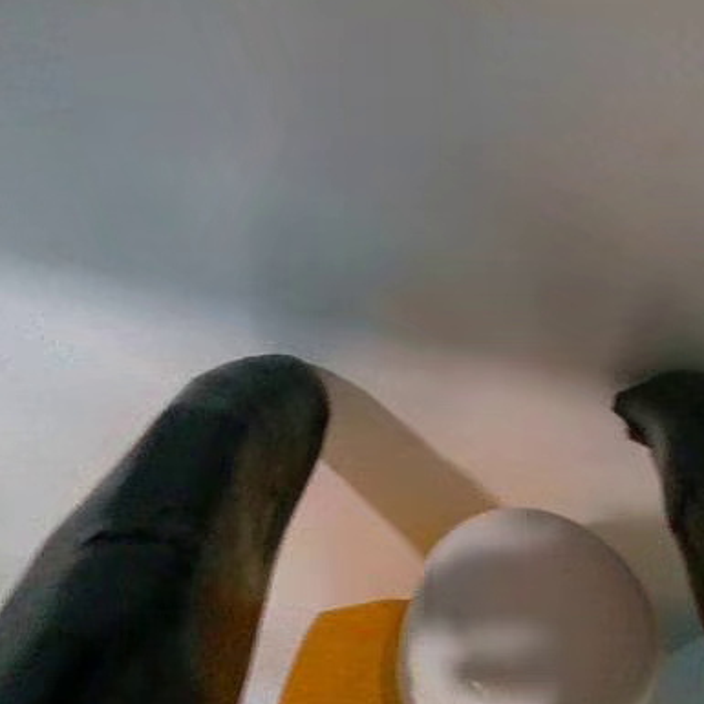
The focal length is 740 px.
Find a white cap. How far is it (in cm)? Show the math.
Pixel: (527, 640)
Edge pixels: (401, 643), (657, 643)
Span in pixels = 657 - 401 = 256 px
Real span ~ 3.3 cm
Depth = focal length * real span / span in pixels = 740 * 3.3 / 256 = 9.5 cm
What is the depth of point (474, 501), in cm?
11.8
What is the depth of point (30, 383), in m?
0.105
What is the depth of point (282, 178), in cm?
8.7
